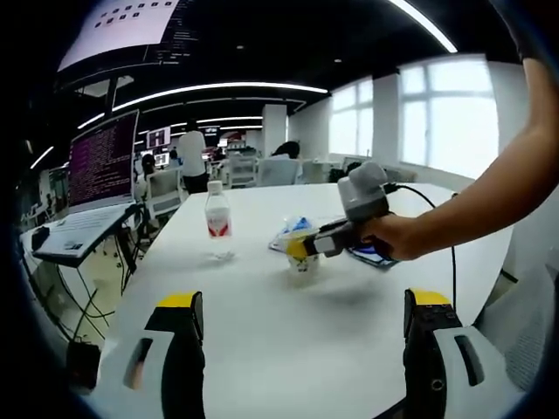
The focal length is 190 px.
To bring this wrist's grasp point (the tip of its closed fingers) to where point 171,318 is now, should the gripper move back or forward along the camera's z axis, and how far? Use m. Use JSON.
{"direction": "back", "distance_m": 0.056}

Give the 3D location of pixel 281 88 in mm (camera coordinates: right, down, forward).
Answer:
(-474, -3680, 4470)

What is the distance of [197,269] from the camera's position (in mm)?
351

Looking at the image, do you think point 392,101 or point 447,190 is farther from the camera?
point 392,101

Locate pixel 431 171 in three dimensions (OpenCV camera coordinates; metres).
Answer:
(1.925, -0.629, 2.122)

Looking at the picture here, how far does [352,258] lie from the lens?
410mm

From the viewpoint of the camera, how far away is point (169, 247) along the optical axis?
1.384 feet

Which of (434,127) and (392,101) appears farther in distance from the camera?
(392,101)

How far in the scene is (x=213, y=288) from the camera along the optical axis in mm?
301

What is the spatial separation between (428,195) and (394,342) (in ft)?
4.146

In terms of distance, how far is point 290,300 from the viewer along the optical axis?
28.9cm

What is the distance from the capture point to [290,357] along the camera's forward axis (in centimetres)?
18.6

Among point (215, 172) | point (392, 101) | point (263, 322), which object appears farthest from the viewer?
point (215, 172)

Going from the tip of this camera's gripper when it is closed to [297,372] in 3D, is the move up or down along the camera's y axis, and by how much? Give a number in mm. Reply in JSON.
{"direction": "down", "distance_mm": 140}

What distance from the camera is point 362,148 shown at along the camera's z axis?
3548 millimetres

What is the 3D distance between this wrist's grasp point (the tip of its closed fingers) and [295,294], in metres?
0.201

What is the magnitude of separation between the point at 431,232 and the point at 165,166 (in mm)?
3656

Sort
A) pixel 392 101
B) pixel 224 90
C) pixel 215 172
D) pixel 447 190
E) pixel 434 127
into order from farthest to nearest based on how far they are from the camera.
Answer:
1. pixel 224 90
2. pixel 215 172
3. pixel 392 101
4. pixel 434 127
5. pixel 447 190

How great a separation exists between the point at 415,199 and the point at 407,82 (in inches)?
100.55

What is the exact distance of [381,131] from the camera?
291.2cm

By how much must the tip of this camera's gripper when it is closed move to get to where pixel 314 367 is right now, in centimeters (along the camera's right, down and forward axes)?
(2.3, 13.9, 4.6)

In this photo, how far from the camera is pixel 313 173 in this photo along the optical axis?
10.634 ft

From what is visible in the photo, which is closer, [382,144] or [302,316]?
[302,316]

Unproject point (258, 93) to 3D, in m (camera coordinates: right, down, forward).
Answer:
(-1.139, -3.540, 4.487)

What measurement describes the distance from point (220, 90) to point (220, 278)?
17.879 ft

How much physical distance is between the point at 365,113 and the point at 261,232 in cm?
375.9

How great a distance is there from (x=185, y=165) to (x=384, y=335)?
295.3cm
